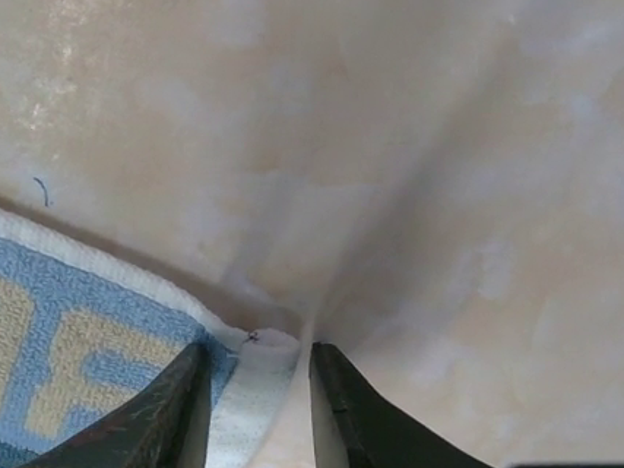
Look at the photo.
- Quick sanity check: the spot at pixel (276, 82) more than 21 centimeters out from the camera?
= No.
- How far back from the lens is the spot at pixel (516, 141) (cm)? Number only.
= 12
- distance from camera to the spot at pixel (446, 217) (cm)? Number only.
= 13
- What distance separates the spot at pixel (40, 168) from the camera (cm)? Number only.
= 13
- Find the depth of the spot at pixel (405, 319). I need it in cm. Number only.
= 14
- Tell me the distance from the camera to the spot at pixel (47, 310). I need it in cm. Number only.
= 14
